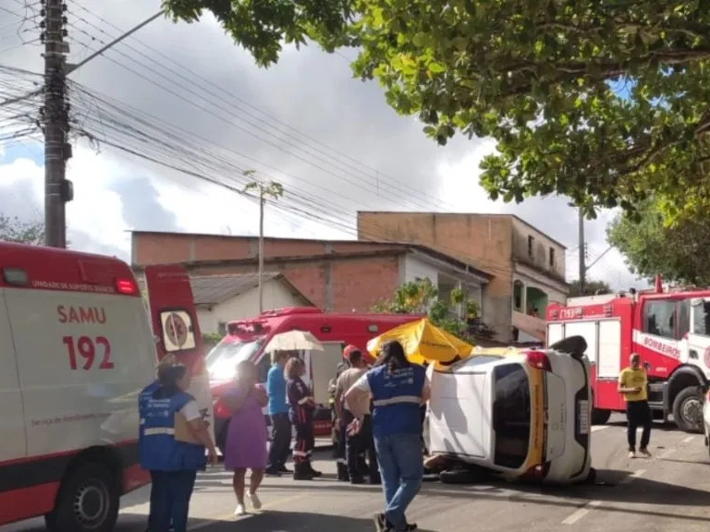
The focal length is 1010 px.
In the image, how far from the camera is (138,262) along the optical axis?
50.6m

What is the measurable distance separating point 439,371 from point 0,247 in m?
5.81

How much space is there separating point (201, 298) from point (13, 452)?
30.7m

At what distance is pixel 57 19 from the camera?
15062 millimetres

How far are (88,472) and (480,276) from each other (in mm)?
45183

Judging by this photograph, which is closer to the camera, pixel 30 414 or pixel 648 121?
pixel 30 414

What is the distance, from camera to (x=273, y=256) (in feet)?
157

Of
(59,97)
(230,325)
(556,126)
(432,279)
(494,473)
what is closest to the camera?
(556,126)

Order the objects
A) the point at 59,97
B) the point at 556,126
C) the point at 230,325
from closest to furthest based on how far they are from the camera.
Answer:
1. the point at 556,126
2. the point at 59,97
3. the point at 230,325

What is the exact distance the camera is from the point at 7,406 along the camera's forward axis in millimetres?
7701

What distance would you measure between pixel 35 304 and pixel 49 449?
118 cm

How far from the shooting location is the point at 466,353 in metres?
12.4

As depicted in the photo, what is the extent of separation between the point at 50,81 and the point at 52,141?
933 mm

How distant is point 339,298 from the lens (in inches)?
1746

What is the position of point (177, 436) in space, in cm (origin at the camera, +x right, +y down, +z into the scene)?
(-138, 132, 784)

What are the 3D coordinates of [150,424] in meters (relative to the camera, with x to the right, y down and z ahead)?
(-1.60, 1.24, 7.91)

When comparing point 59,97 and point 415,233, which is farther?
point 415,233

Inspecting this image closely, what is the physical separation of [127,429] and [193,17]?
3.64 metres

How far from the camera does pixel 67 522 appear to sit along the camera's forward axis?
8.30m

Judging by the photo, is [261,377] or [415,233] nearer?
[261,377]

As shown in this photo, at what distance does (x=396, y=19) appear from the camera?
886 centimetres

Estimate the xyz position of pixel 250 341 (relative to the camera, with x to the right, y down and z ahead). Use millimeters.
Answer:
(-1818, 1317, 17681)

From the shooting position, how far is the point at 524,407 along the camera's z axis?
11335 mm
